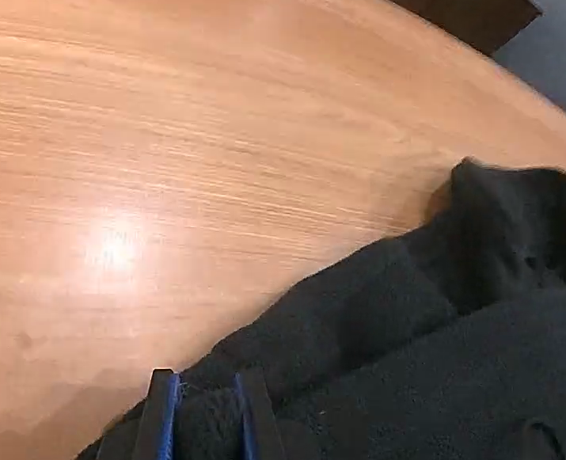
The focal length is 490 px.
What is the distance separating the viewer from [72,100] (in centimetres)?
14.5

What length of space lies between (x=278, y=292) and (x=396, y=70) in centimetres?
17.5

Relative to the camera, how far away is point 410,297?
18.2cm

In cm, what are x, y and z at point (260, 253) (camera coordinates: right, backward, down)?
(-0.7, -15.9, 0.8)

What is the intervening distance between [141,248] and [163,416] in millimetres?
58

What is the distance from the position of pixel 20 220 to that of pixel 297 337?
0.089 metres

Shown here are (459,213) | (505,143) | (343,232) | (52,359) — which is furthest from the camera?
(505,143)

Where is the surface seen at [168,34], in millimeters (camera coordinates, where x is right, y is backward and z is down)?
(-44, -183, -79)

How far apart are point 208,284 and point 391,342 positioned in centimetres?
7.0

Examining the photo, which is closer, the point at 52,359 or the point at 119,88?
the point at 52,359

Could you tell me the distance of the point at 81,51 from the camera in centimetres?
15.6

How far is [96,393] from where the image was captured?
112 millimetres

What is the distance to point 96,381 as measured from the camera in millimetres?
113

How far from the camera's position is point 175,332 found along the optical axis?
131mm

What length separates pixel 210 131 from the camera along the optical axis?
17.1 cm

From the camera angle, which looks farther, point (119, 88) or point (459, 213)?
point (459, 213)

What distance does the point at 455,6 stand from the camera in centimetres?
149.7

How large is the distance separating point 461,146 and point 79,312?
0.235 m

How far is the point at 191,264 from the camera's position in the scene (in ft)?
0.469

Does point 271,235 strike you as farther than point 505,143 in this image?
No

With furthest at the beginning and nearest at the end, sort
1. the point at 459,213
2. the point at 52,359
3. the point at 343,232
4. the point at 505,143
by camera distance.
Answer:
the point at 505,143
the point at 459,213
the point at 343,232
the point at 52,359

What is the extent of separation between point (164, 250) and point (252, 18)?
13.4cm

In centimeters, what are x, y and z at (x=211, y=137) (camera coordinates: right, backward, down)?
(-2.5, -17.0, -3.3)
